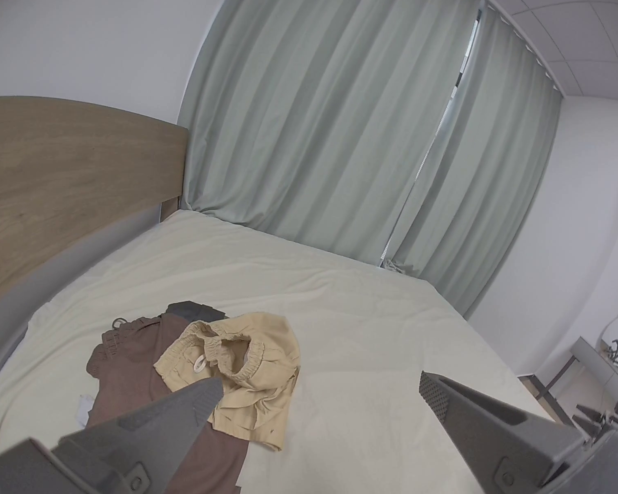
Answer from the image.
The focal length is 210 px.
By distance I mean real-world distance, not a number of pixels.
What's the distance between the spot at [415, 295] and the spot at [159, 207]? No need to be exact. It's about 1.7 meters.
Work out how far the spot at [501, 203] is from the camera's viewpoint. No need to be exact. The spot at [501, 203] sits about 1.4 meters away.
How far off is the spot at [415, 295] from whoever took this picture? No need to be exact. About 1.2 meters.
